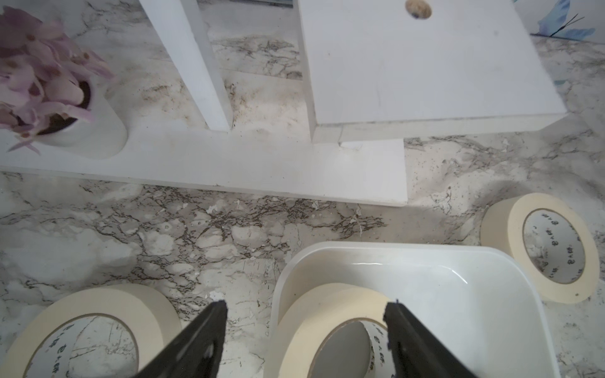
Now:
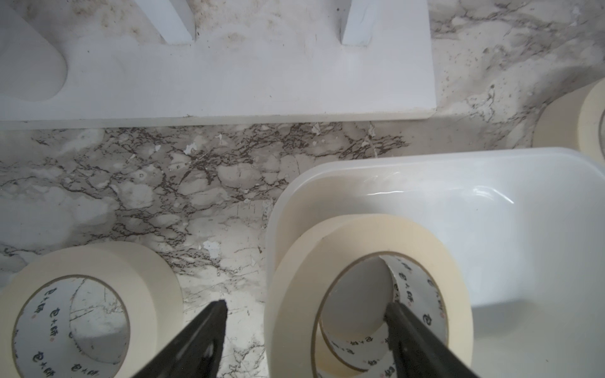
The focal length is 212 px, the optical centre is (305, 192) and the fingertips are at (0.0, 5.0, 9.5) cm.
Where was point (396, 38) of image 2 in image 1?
[380, 147]
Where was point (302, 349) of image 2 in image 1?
out of view
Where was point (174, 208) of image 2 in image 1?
[189, 258]
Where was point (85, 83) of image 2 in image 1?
[139, 150]
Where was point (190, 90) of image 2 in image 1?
[221, 165]
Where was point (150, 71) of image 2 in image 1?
[192, 148]
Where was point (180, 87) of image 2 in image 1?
[213, 162]
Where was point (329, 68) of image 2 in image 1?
[329, 162]
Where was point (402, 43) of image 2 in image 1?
[383, 151]
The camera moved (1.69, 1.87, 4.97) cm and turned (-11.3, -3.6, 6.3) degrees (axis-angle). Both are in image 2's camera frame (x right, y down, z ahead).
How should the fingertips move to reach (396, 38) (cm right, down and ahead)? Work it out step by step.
Match in image 1: (380, 147)
Lens distortion: small, but non-square pixels can throw off triangulation
Estimated depth ≈ 20.0 cm
Right of the camera ≈ 8.6 cm
Down from the camera ≈ -13.6 cm
Offset = (right, down, depth) - fingertips = (8.6, -13.6, 20.0) - (0.0, 5.0, 9.5) = (8.6, -18.6, 10.5) cm
Would the fingertips close on that exact spot? no
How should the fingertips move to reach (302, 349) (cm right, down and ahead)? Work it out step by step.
Match in image 1: out of view, so can't triangulate
Estimated depth ≈ 9.3 cm
Right of the camera ≈ -0.1 cm
Down from the camera ≈ 6.4 cm
Offset = (right, down, depth) - fingertips = (-0.1, 6.4, 9.3) - (0.0, 5.0, 9.5) = (-0.1, 1.4, -0.2) cm
Would the fingertips close on that exact spot? maybe
